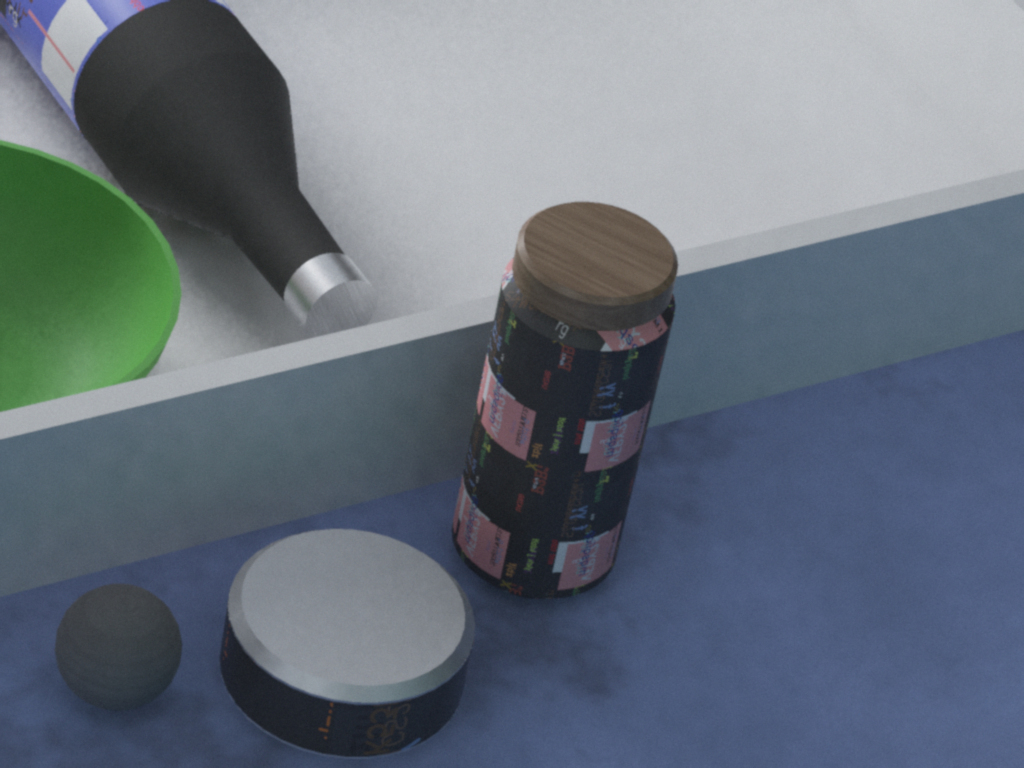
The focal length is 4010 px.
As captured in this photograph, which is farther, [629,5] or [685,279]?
[629,5]

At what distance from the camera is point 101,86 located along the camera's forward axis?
5.040 ft

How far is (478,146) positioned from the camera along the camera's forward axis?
5.365 ft

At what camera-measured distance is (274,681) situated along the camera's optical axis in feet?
4.409

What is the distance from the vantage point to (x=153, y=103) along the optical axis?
4.981 ft

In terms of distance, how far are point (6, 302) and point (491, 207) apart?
0.211 m

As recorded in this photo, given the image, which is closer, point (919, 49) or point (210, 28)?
point (210, 28)

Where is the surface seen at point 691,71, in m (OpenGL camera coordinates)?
(0.076, 0.132, -1.700)

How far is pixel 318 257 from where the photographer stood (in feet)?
4.848

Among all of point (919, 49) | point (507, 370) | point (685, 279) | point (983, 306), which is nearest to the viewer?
point (507, 370)

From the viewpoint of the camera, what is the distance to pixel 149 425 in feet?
4.520

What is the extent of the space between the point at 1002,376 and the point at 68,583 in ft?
1.299

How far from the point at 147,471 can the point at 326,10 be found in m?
0.356

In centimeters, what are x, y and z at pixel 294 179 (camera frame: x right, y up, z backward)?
(-8.2, 7.7, -151.8)

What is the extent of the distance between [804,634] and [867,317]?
0.514 feet

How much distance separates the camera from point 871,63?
67.96 inches

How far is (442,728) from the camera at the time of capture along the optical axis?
1374mm
